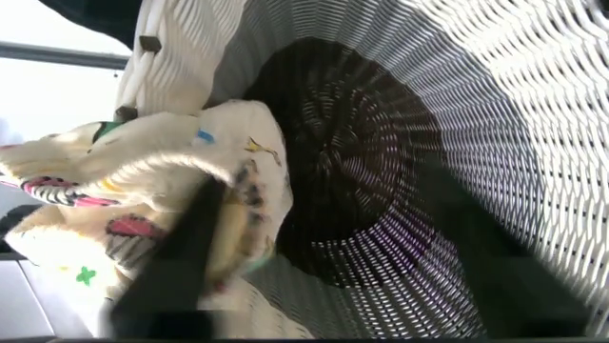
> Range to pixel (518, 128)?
30.0 cm.
